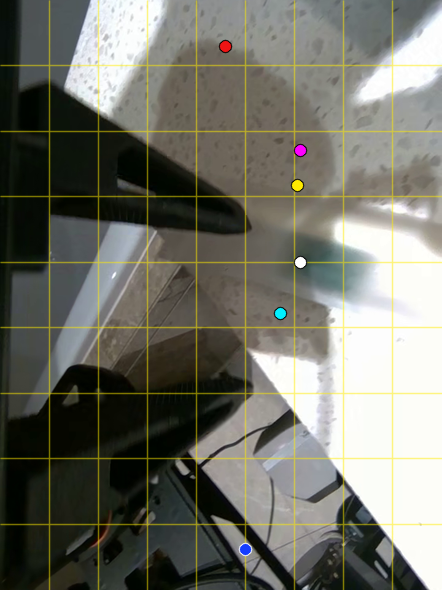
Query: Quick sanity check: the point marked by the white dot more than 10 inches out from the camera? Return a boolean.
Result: False
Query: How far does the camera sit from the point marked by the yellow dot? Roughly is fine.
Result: 6 inches
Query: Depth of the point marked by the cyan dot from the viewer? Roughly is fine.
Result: 6 inches
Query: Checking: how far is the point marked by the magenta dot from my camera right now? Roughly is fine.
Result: 6 inches
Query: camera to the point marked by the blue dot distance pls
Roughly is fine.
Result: 11 inches
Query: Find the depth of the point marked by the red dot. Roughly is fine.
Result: 6 inches
